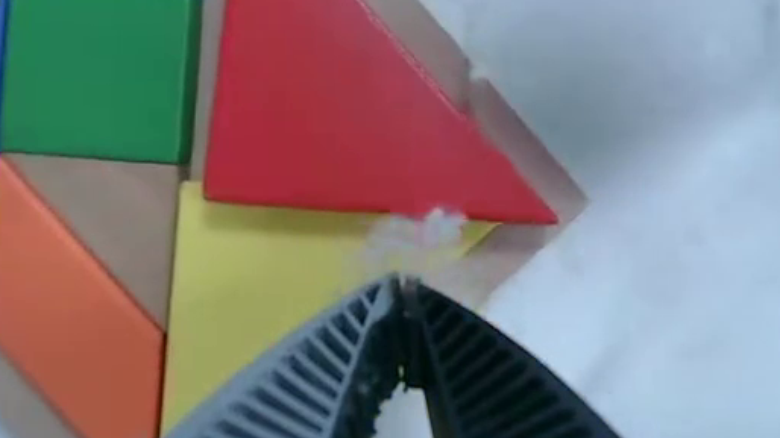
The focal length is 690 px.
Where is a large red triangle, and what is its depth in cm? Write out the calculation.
Pixel: (333, 122)
Opposite edges: (230, 200), (402, 46)
Span in pixels = √((402 - 230)² + (200 - 46)²) = 231 px
Real span ≈ 4.6 cm
Depth = focal length · real span / span in pixels = 690 · 4.6 / 231 = 13.7 cm
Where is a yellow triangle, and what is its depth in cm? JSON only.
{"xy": [258, 270], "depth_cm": 13.7}
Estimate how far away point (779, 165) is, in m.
0.15
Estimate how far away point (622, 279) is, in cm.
14.8
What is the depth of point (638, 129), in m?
0.14
